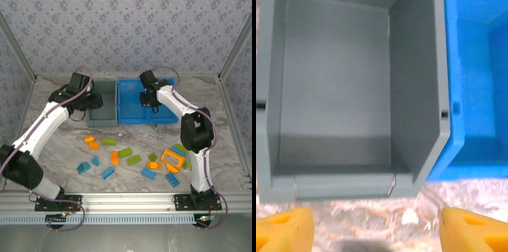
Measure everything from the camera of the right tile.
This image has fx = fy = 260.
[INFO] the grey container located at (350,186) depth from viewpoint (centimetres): 24
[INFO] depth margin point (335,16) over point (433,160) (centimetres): 8
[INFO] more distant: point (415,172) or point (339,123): point (339,123)
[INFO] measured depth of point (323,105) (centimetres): 30
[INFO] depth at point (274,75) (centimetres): 21
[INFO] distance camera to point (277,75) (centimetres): 23
